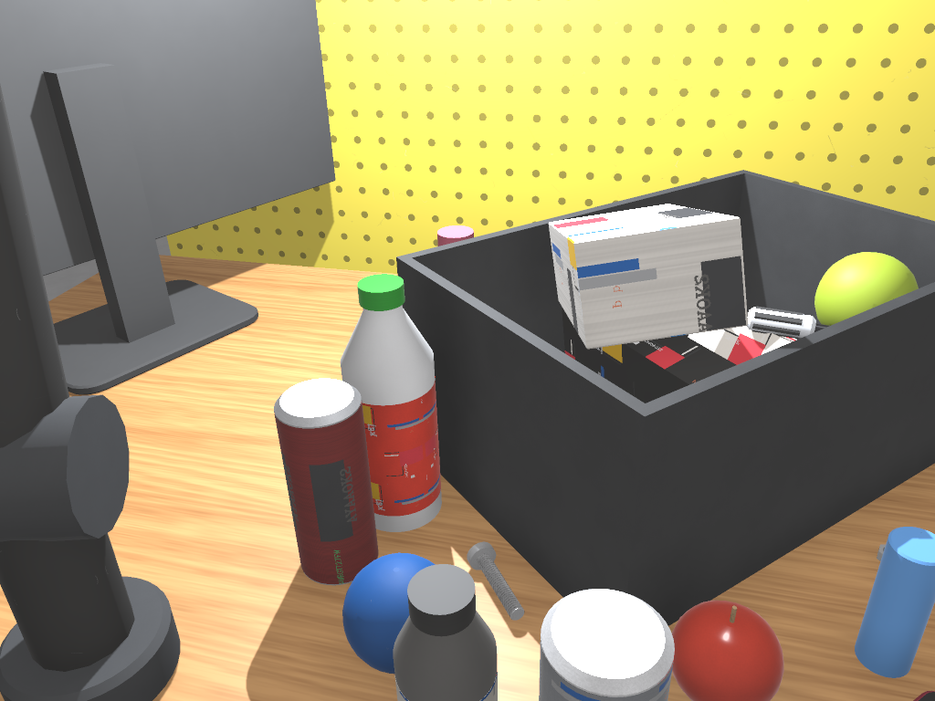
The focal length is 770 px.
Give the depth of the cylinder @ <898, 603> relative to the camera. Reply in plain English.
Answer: It's about 415 mm away.
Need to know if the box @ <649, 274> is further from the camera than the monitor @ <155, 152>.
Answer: nope
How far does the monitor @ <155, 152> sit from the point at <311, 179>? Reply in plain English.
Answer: Around 215 mm, point to point.
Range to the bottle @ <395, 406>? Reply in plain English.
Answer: Maybe 507 mm.
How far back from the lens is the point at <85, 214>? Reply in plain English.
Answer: Estimated at 755 mm.
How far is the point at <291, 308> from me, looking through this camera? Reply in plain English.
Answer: Around 897 mm.
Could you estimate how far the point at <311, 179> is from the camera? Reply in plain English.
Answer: It's roughly 975 mm from the lens.
